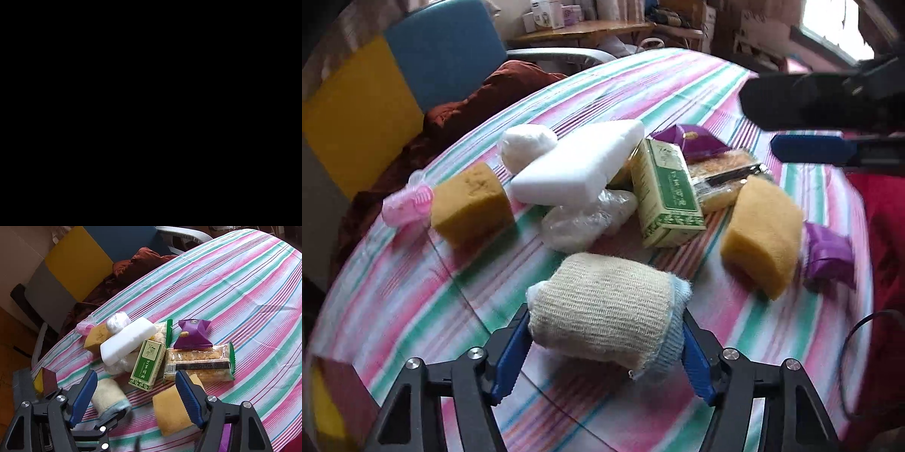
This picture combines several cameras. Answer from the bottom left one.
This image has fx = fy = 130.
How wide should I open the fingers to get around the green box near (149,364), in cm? 3.5 centimetres
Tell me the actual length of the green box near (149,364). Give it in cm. 7.0 centimetres
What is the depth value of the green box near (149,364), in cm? 18.2 centimetres
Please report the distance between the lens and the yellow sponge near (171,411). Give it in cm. 13.1 centimetres
